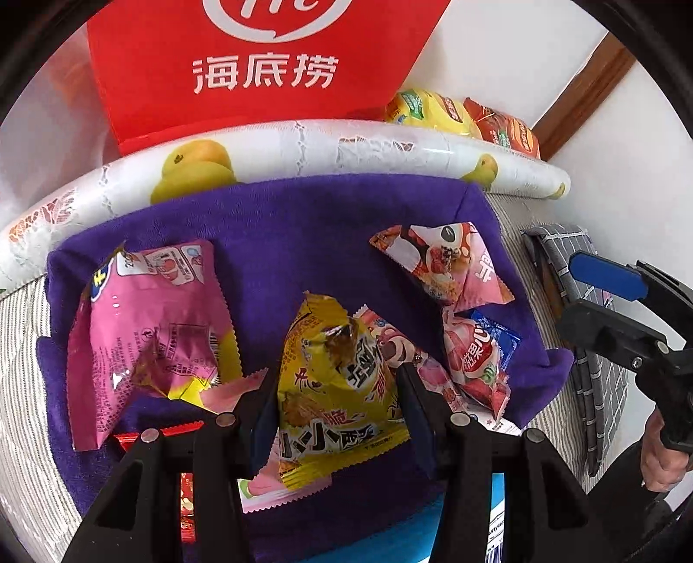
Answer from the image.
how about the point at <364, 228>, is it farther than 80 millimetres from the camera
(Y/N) Y
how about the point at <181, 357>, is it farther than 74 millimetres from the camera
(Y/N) Y
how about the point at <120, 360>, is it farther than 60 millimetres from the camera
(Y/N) Y
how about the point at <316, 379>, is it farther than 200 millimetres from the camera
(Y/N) N
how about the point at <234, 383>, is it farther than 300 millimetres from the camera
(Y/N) N
